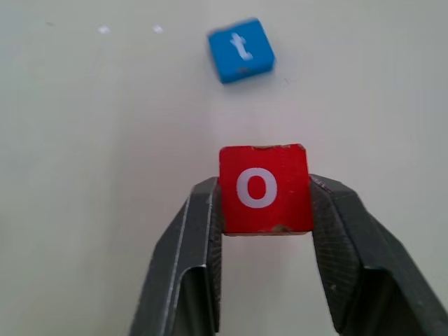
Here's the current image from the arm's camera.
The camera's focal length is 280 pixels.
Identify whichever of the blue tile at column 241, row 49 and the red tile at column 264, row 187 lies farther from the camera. the blue tile
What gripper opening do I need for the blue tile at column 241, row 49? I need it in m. 0.032 metres
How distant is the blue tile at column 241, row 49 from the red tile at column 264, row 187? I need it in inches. 3.7 inches
